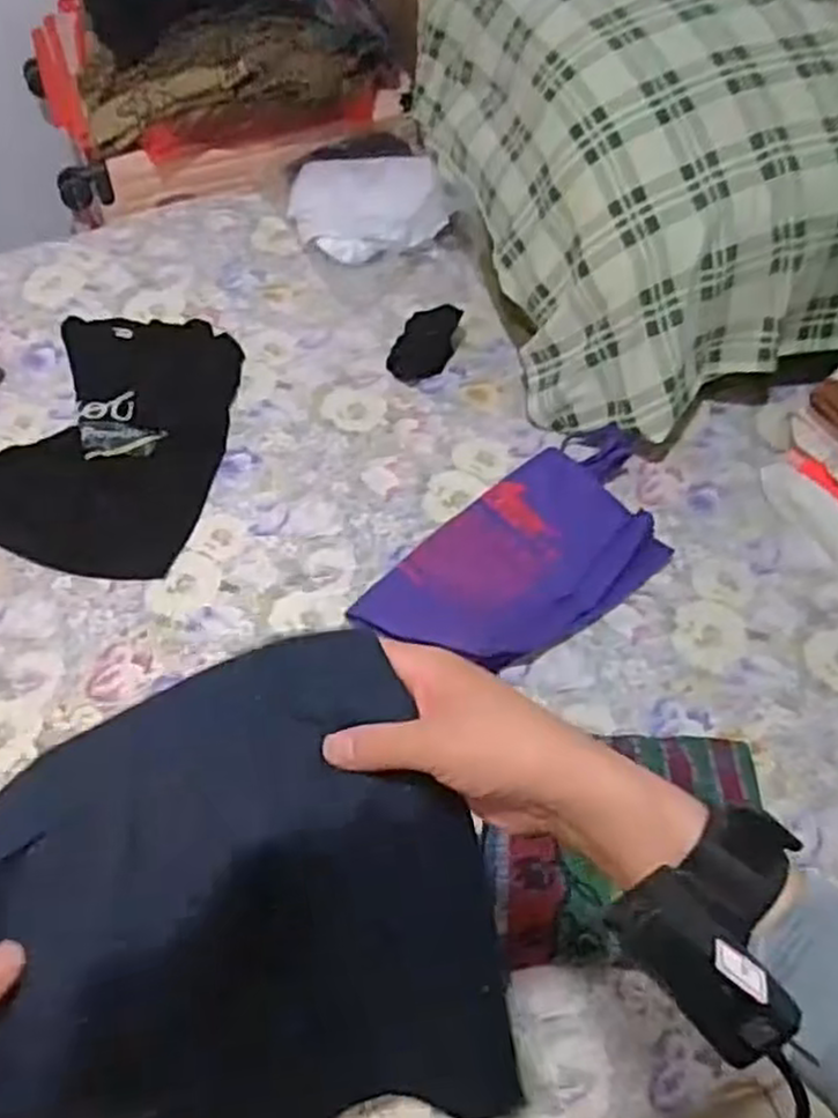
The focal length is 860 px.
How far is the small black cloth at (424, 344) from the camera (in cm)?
133.3
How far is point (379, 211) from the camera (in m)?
1.425
